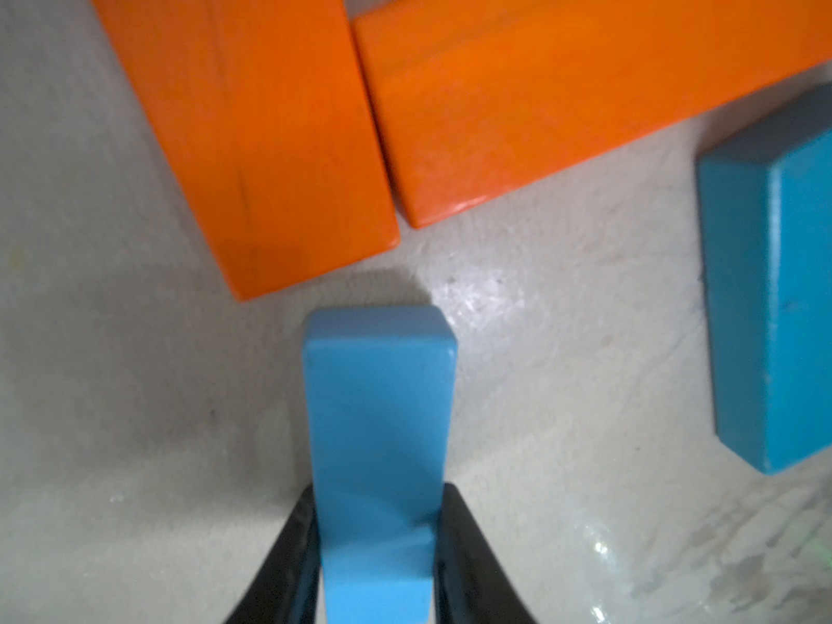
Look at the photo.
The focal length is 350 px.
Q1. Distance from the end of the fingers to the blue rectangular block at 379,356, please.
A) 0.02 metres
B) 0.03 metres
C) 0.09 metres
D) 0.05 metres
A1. D

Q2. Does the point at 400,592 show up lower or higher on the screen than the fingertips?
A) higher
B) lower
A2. B

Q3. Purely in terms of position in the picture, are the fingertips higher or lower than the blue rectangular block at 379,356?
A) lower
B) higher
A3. A

